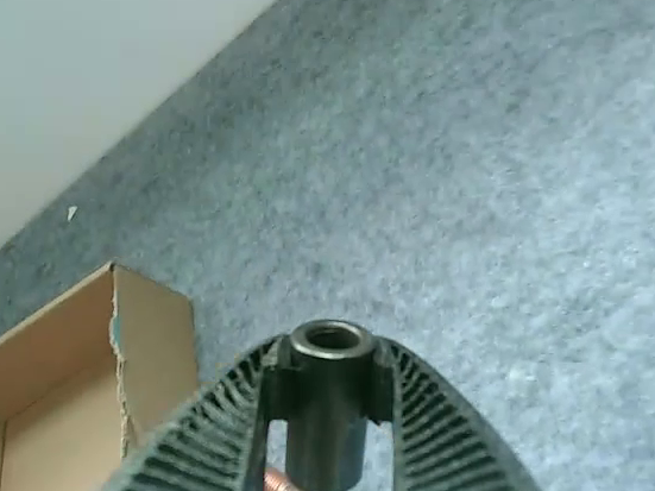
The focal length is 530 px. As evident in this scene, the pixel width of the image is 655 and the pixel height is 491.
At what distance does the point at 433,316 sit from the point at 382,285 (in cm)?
2.9

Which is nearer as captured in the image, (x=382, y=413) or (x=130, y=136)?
(x=382, y=413)

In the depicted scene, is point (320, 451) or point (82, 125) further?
point (82, 125)

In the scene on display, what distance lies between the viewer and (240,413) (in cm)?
9.8

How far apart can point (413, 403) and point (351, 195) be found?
6.87 inches

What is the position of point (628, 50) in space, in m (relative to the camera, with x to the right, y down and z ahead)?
(0.123, -0.080, 0.213)

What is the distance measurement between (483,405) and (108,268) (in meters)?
0.181

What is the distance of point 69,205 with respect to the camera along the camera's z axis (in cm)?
41.6

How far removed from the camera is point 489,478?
3.14 inches

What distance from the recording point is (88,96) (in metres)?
0.383

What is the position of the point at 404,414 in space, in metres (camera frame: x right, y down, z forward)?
(0.014, 0.031, 0.098)

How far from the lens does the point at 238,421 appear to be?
3.75 inches

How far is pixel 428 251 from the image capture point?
8.95 inches

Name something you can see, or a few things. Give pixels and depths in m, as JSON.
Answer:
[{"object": "box", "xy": [145, 331], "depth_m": 0.254}, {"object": "black sleeve", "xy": [327, 410], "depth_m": 0.112}]

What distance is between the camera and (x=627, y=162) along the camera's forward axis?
0.195m

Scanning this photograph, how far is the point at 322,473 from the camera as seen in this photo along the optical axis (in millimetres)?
118

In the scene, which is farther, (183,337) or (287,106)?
(287,106)

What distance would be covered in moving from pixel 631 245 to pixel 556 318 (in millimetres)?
36
